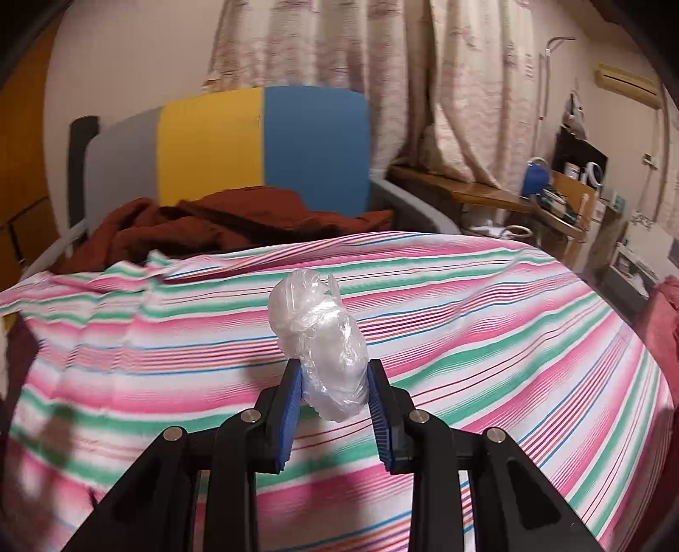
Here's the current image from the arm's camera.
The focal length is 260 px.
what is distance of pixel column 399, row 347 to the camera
In this image, the depth of pixel column 399, row 347 is roughly 9.1 inches.
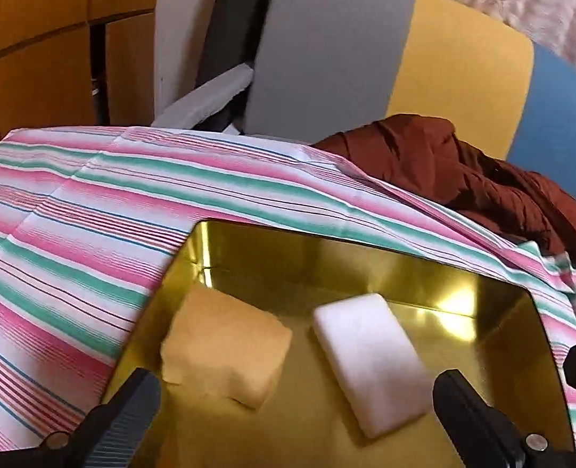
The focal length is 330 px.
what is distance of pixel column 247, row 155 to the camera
In this image, the depth of pixel column 247, row 155 is roughly 15.7 inches.
